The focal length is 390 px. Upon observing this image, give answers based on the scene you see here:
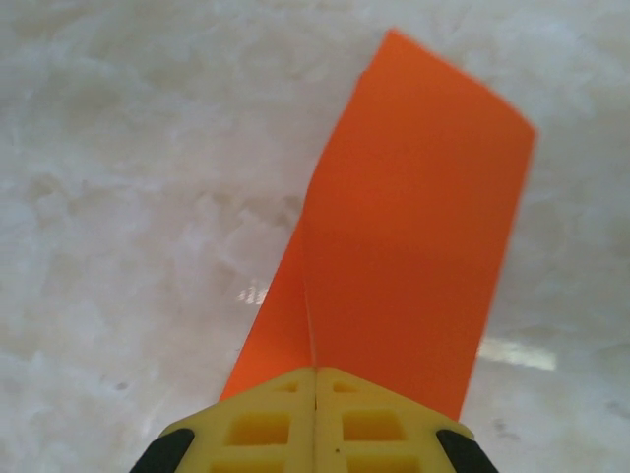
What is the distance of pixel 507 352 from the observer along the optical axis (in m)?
0.183

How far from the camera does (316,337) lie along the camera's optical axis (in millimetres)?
181

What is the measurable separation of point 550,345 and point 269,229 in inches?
5.76

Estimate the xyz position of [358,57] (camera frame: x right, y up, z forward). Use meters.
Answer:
(0.023, 0.097, 0.205)

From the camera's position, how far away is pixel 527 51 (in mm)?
205

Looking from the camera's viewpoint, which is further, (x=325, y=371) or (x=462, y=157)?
(x=462, y=157)

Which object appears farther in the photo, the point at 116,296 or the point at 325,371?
the point at 116,296

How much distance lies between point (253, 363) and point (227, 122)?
121 mm

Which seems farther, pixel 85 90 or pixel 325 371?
pixel 85 90

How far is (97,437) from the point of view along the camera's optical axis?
17.9 centimetres

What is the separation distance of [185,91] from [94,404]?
6.38 inches

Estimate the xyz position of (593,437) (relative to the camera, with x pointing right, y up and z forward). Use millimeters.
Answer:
(128, -90, 177)

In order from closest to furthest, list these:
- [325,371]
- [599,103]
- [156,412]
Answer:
[325,371] → [156,412] → [599,103]

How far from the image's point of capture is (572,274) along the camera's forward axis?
188 millimetres

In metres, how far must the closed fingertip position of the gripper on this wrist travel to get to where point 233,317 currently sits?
0.101

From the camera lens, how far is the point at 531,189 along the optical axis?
0.637 ft

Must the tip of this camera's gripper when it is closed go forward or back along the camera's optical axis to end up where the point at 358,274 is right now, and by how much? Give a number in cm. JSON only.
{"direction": "forward", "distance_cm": 9.2}

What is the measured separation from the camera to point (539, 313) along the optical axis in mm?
185

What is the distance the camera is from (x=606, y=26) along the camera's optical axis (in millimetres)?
207

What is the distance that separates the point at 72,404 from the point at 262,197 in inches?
5.25

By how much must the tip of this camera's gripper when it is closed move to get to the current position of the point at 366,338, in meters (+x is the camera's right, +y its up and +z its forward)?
(0.023, -0.010, 0.087)

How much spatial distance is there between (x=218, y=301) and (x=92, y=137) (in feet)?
0.358

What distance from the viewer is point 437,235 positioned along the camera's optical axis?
18.8 centimetres

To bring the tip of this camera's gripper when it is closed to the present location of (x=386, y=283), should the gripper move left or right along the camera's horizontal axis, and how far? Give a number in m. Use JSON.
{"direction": "right", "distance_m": 0.033}

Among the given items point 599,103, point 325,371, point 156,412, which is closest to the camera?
point 325,371

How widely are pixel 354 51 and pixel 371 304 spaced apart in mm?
133

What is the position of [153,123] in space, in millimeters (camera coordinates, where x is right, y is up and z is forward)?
(-85, 61, 201)
